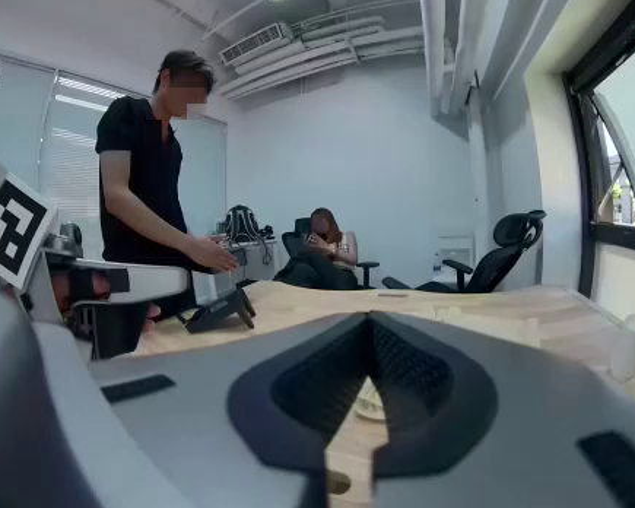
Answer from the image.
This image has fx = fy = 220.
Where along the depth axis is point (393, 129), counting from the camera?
approximately 1.88 m
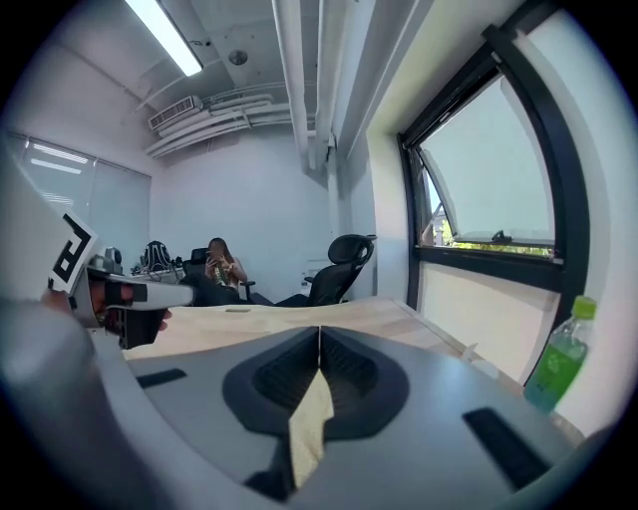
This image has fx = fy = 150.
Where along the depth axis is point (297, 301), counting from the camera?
approximately 1.29 m
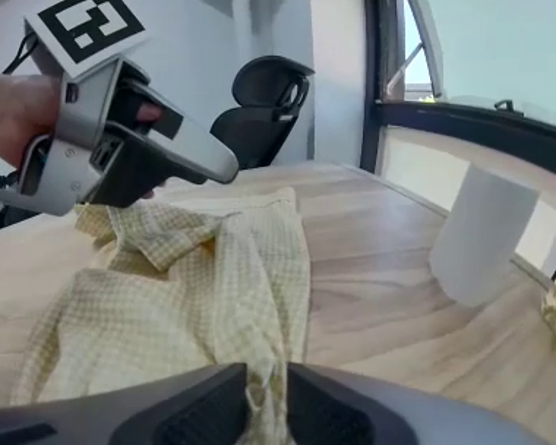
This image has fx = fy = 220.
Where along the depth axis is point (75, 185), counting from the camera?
approximately 0.12 m
